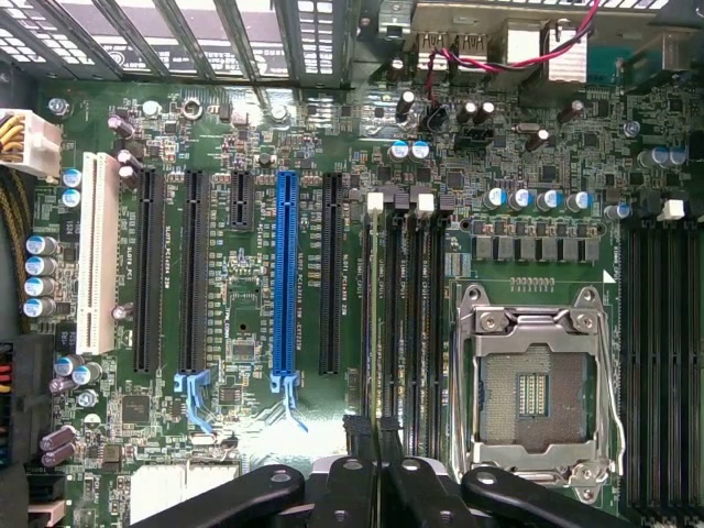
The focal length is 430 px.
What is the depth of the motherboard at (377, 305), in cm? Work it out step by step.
True size ≈ 29.8 cm
Edge pixels: (39, 304), (678, 306)
Apparent size = √((678 - 39)² + (306 - 304)²) = 639 px
Distance = focal length × true size / apparent size = 430 × 29.8 / 639 = 20.1 cm
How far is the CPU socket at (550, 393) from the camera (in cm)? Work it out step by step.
True size ≈ 7.9 cm
Edge pixels: (451, 390), (614, 395)
Apparent size = √((614 - 451)² + (395 - 390)²) = 163 px
Distance = focal length × true size / apparent size = 430 × 7.9 / 163 = 20.8 cm
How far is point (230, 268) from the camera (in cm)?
20.1
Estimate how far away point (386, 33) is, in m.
0.186
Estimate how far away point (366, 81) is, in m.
0.207
